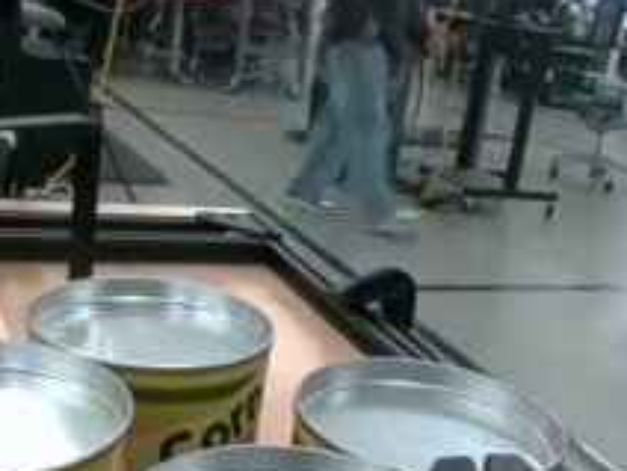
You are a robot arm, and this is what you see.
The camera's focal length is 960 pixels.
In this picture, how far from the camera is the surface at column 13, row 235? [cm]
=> Its depth is about 75.2 cm.
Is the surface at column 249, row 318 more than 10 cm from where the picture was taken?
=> yes
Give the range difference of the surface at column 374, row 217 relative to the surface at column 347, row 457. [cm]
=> About 479.7 cm further away.
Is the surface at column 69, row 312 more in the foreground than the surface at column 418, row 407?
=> no
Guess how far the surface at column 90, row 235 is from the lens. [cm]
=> 36.0 cm or so.
